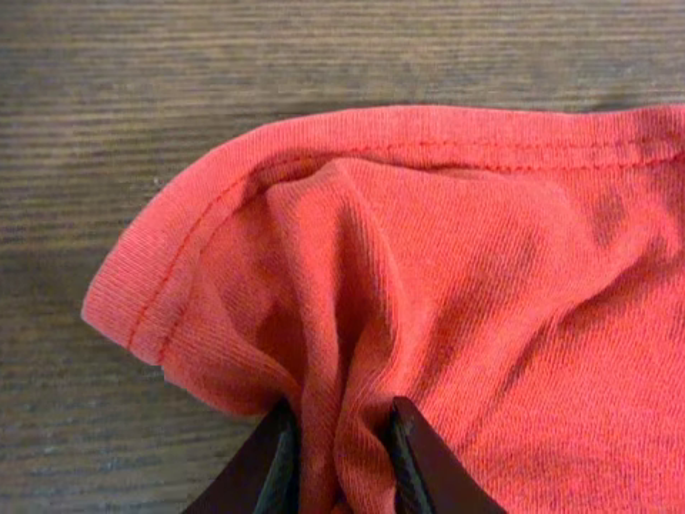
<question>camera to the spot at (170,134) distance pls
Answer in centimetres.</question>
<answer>Roughly 11.6 cm</answer>
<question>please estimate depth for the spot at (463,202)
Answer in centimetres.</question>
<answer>Roughly 10.5 cm</answer>
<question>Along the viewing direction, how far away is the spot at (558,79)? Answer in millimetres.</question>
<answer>Roughly 123 mm</answer>
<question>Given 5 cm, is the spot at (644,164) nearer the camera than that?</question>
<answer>Nope</answer>
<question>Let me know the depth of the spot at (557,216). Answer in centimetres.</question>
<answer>Roughly 10.6 cm</answer>
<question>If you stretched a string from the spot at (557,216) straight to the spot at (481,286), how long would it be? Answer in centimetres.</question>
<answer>Roughly 2.5 cm</answer>
